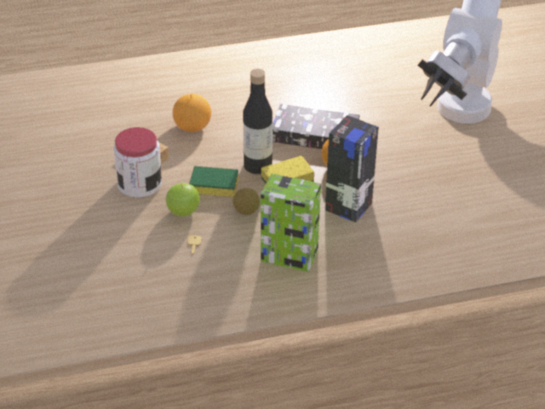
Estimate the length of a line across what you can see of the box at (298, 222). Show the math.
Real span ≈ 10.7 cm
Endpoints: (261, 221), (319, 224)
Apparent span = √((319 - 261)² + (224 - 221)²) = 58 px
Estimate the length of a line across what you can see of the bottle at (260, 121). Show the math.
Real span ≈ 5.8 cm
Endpoints: (243, 121), (272, 121)
Apparent span = 272 - 243 = 29 px
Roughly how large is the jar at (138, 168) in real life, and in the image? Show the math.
Real span ≈ 14.1 cm
Endpoints: (134, 127), (141, 197)
Apparent span = √((141 - 134)² + (197 - 127)²) = 70 px
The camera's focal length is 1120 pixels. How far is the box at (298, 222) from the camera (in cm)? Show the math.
Distance = focal length × real span / apparent span = 1120 × 10.7 / 58 = 206.6 cm
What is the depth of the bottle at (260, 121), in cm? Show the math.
Distance = focal length × real span / apparent span = 1120 × 5.8 / 29 = 224.0 cm
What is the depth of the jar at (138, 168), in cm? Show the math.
Distance = focal length × real span / apparent span = 1120 × 14.1 / 70 = 225.6 cm
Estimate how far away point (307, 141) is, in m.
2.365
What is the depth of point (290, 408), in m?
2.824
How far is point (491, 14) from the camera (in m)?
2.250
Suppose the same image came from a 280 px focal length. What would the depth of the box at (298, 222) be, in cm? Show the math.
Distance = focal length × real span / apparent span = 280 × 10.7 / 58 = 51.7 cm
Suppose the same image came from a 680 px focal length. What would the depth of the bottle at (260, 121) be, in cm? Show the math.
Distance = focal length × real span / apparent span = 680 × 5.8 / 29 = 136.0 cm
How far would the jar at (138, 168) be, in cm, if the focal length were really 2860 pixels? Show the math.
Distance = focal length × real span / apparent span = 2860 × 14.1 / 70 = 576.1 cm
